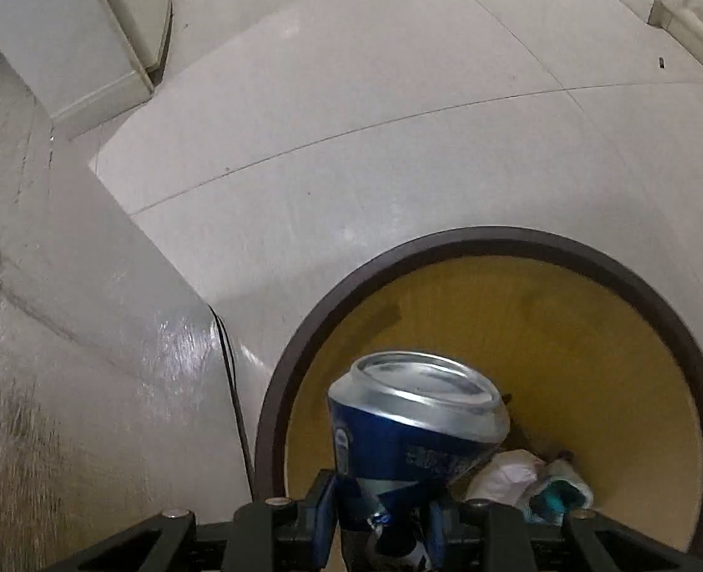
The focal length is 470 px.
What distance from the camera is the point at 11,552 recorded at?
0.115m

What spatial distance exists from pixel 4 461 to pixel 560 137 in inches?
28.36

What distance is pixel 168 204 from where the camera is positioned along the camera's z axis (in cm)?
66.8

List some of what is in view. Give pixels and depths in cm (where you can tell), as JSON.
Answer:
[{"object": "crushed blue drink can", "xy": [413, 417], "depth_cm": 11.4}, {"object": "thin dark cable", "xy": [230, 367]}]

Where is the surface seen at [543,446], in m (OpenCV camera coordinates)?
(0.180, 0.146, 0.397)

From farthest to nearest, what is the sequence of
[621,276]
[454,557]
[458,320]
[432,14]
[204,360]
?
[432,14], [204,360], [458,320], [621,276], [454,557]

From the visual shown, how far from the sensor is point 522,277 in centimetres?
27.4

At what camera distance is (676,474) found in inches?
7.94

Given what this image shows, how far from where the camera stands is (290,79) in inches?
30.21

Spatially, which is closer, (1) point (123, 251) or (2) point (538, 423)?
(1) point (123, 251)

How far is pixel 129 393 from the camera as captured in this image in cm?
25.9

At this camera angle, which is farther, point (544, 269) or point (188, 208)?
point (188, 208)

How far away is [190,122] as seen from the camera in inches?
29.73

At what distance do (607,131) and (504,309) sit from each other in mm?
505

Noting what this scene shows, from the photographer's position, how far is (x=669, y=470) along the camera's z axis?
0.209 m

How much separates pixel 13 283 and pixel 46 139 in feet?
0.425

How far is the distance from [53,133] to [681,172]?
0.771 m

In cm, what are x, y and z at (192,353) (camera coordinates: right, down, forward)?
(-14.6, 5.8, 41.2)
